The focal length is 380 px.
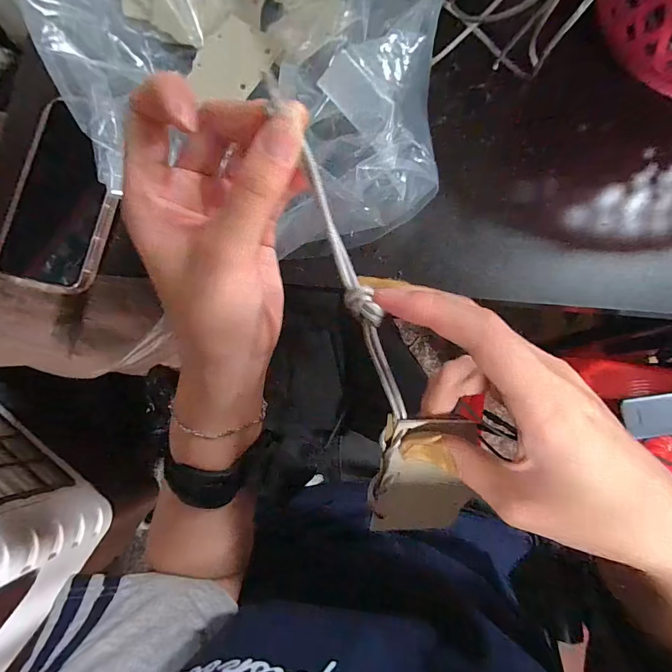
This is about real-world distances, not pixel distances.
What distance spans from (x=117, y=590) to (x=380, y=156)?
0.338 meters

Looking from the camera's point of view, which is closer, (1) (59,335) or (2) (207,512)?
(2) (207,512)

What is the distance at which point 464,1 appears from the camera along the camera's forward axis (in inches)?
12.46

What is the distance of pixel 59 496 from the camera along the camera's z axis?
59.8 centimetres

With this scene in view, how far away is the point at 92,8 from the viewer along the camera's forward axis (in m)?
0.313

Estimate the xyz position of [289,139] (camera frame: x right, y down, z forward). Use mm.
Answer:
(-18, -74, 141)

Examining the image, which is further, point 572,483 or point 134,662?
point 134,662

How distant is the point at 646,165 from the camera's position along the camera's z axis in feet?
1.001

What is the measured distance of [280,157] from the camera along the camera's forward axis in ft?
0.465

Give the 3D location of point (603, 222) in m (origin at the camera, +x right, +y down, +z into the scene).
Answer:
(0.208, -0.089, 0.292)

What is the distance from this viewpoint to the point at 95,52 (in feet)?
1.042

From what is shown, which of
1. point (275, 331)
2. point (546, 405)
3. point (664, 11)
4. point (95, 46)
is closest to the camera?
point (546, 405)

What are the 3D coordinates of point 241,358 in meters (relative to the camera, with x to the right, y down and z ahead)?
(-0.045, 0.011, 0.178)

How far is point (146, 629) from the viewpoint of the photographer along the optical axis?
22.2cm

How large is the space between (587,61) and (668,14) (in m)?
0.131

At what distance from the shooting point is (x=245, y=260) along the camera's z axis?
0.500 feet

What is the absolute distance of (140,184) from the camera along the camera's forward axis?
0.154 metres

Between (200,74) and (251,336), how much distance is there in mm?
269

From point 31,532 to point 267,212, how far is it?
63.0 cm

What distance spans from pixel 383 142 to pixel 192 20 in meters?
0.221

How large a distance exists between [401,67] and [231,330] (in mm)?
189

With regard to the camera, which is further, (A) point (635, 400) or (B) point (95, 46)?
(A) point (635, 400)

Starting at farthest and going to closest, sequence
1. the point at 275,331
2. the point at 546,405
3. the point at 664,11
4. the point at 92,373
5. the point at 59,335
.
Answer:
the point at 92,373
the point at 59,335
the point at 664,11
the point at 275,331
the point at 546,405
